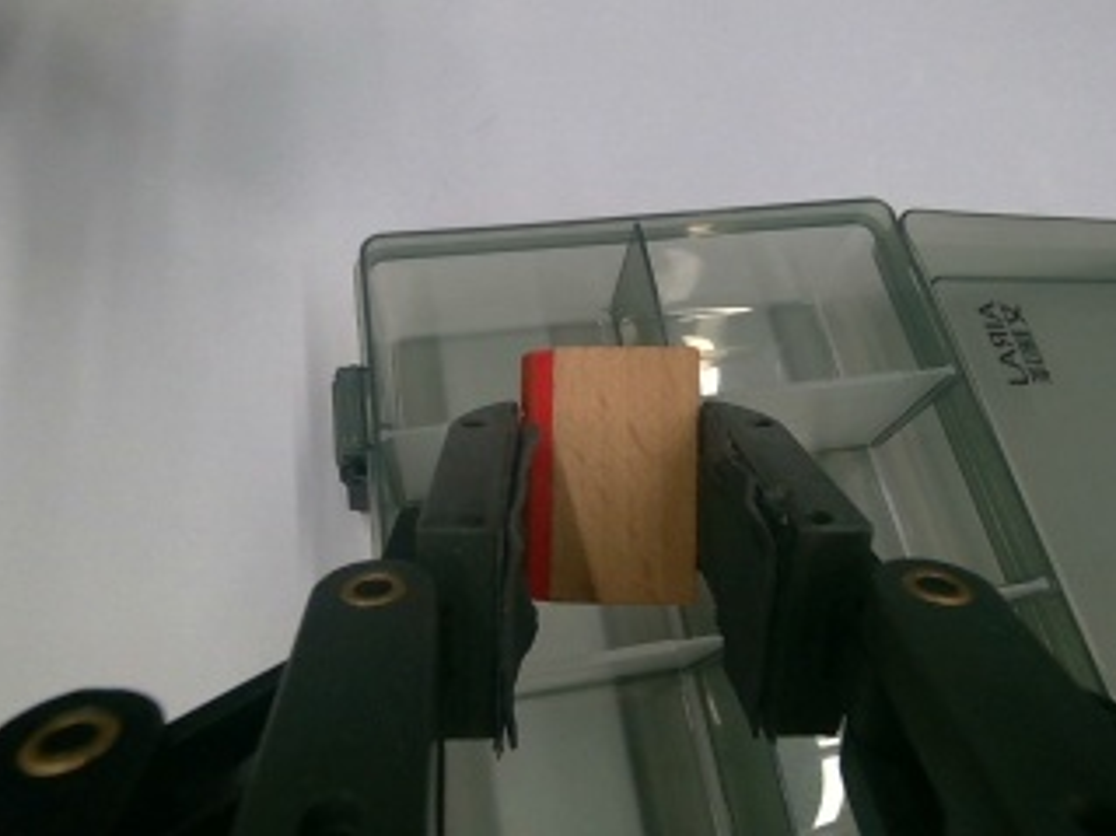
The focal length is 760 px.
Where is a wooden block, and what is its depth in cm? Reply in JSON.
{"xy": [610, 473], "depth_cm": 8.7}
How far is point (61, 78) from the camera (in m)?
0.24
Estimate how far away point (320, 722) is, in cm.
5.3
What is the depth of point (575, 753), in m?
0.17
